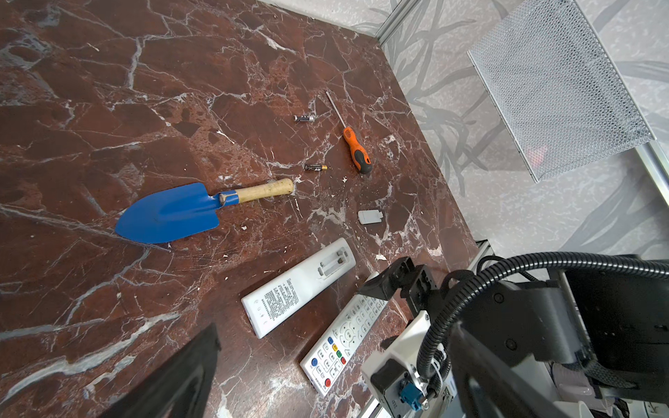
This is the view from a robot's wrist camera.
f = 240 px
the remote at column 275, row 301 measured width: 48 mm.
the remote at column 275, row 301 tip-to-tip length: 175 mm.
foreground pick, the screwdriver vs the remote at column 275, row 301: The remote.
